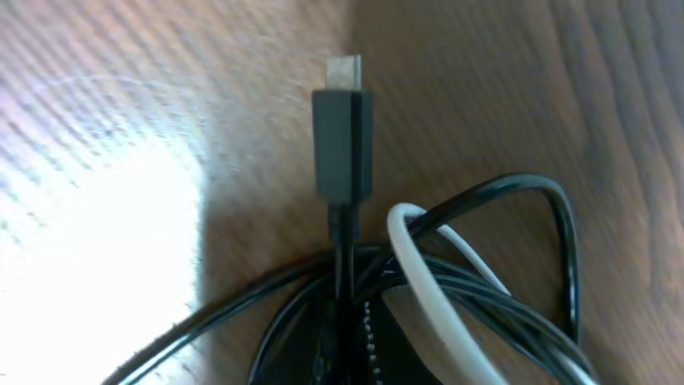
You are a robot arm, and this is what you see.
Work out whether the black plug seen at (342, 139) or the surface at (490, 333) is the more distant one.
That would be the surface at (490, 333).
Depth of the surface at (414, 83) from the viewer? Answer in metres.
Around 0.092 m.
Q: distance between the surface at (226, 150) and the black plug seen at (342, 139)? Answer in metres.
Best guess: 0.031 m.
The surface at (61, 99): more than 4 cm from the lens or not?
yes
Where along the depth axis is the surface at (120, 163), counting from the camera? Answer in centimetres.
Somewhere near 8.0 cm.
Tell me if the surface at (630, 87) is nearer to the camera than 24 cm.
yes
